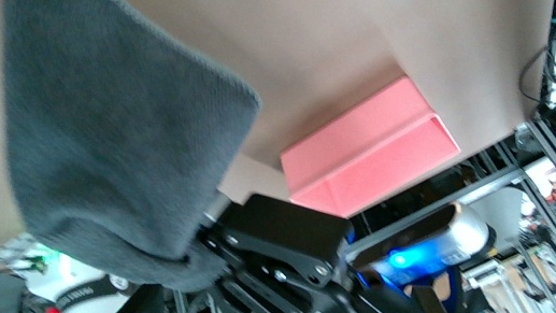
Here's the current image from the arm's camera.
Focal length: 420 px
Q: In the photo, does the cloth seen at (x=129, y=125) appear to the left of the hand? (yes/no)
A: yes
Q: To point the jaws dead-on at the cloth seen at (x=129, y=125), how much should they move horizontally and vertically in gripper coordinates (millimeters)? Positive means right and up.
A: (-77, 64)
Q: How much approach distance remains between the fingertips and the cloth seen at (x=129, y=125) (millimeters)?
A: 36
